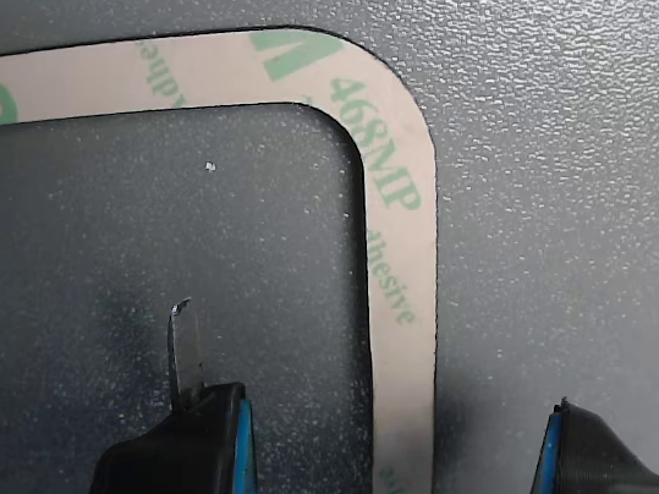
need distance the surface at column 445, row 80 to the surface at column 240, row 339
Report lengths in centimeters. 5.5 cm.
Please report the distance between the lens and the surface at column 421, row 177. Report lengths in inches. 5.0 in.
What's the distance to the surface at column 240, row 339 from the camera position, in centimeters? 14.2 cm.
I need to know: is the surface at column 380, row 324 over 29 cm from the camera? No.
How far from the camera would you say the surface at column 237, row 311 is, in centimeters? 14.1 cm.
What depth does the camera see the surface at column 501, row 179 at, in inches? 5.2 in.
